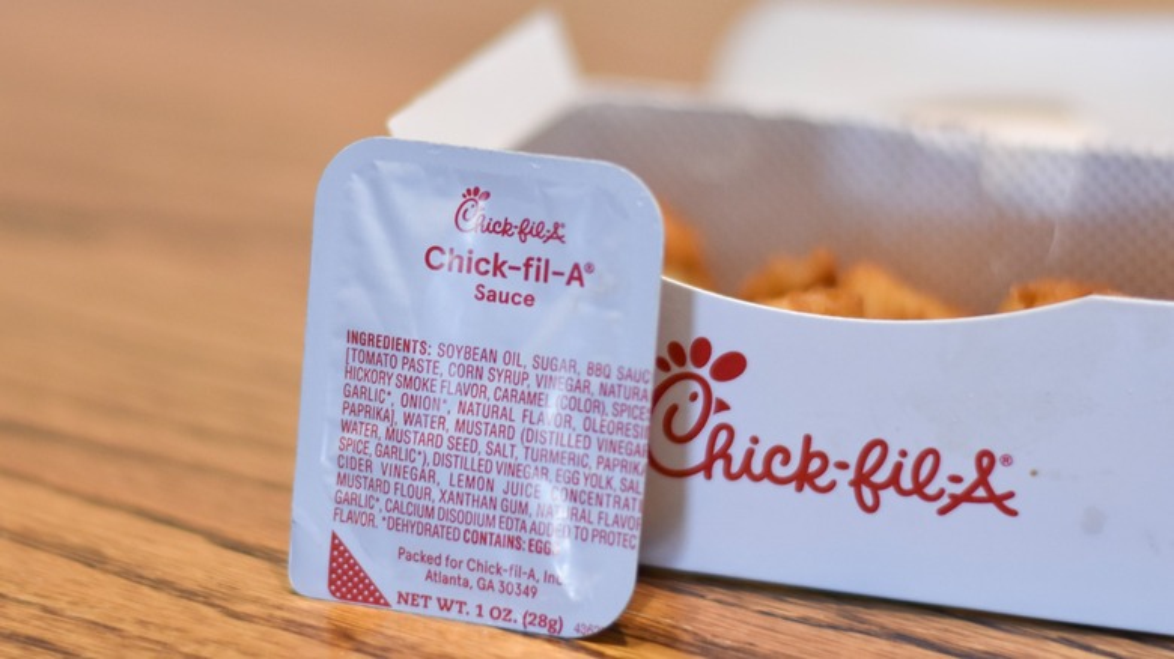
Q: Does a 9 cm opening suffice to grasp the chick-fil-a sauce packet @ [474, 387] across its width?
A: Yes
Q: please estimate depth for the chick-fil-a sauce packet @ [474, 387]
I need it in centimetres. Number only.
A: 28.1
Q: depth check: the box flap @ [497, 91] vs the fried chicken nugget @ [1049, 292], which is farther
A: box flap
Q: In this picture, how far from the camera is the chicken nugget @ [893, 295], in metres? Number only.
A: 0.322
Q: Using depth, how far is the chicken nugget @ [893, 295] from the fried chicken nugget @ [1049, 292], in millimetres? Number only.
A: 29
